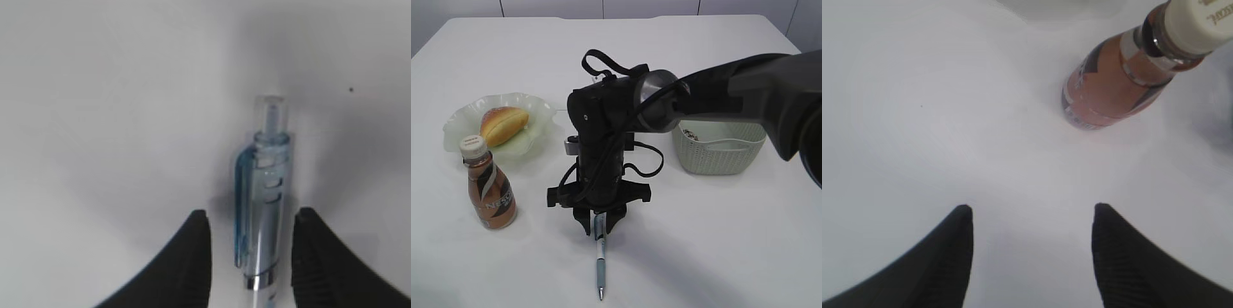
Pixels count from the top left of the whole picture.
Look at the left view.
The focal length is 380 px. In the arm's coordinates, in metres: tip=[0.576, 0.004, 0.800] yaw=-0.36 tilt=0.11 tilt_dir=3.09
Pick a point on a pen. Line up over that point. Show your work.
Pen: at (265, 200)
Spot straight below the gripper: (249, 220)
Offset right in the picture: about 0.006 m
Offset up in the picture: about 0.007 m
Picture right, in the arm's axes = (cos(yaw), sin(yaw)) = (cos(-0.36), sin(-0.36)) = (0.936, -0.352)
Picture up, in the arm's axes = (-sin(yaw), cos(yaw)) = (0.352, 0.936)
Move = offset right * picture right + offset up * picture up = 0.006 * (0.936, -0.352) + 0.007 * (0.352, 0.936) = (0.008, 0.004) m
Target = tip + move = (0.576, 0.004) + (0.008, 0.004) = (0.584, 0.008) m
Distance to move = sqrt(0.008^2 + 0.004^2) = 0.009 m
Lined up already (within 0.02 m)? 0.009 < 0.02, so yes
